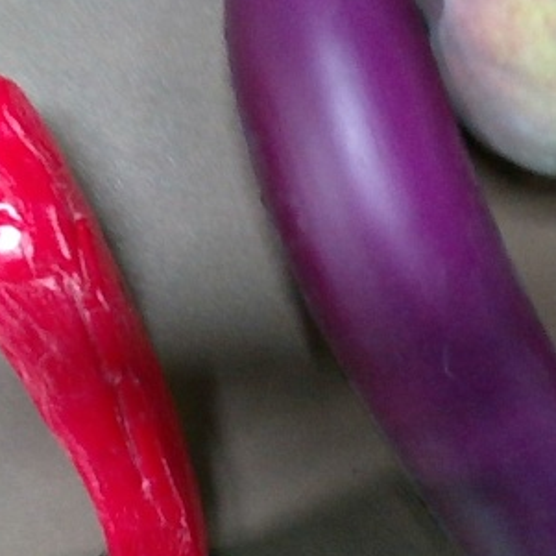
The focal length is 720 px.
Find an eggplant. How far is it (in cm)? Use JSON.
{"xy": [425, 314], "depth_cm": 13.1}
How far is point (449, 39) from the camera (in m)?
0.127
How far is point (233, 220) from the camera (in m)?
0.159
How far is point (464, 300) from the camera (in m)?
0.132
